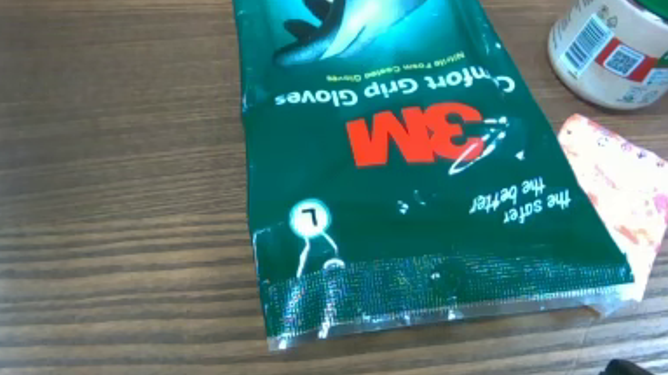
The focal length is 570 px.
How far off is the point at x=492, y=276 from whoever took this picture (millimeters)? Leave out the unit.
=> 217
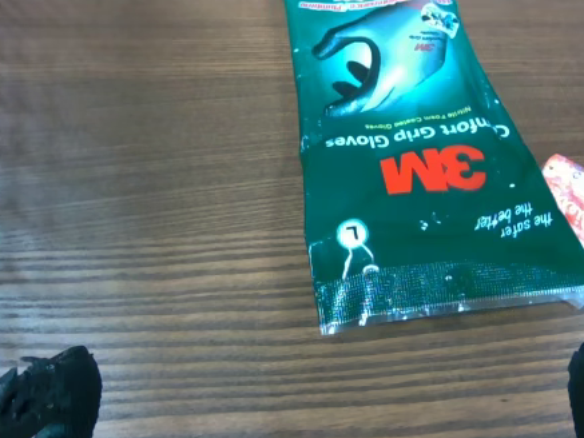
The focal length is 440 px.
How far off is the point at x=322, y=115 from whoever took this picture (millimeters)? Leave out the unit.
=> 263
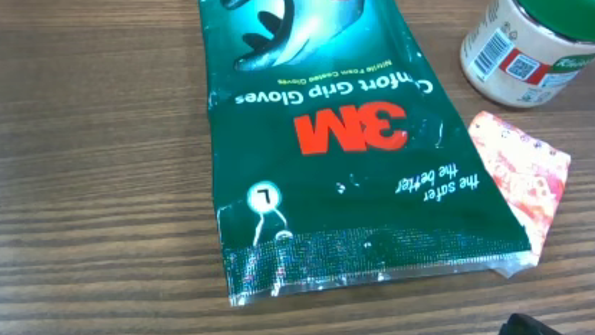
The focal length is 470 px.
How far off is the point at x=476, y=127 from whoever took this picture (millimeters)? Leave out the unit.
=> 263
